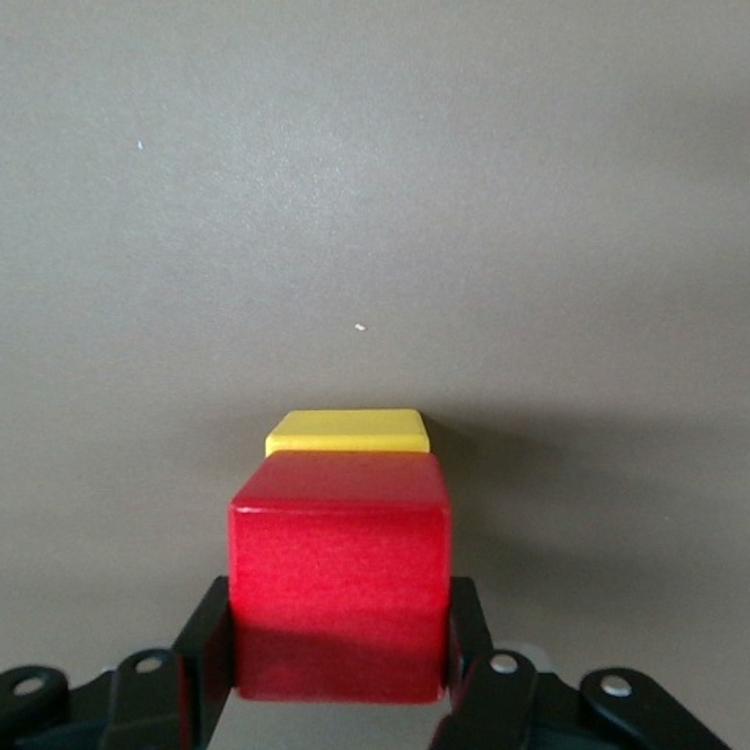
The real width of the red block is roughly 1.9 inches.
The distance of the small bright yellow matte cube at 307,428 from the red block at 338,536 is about 2.4 inches.
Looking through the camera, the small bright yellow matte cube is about 7.6 inches away.
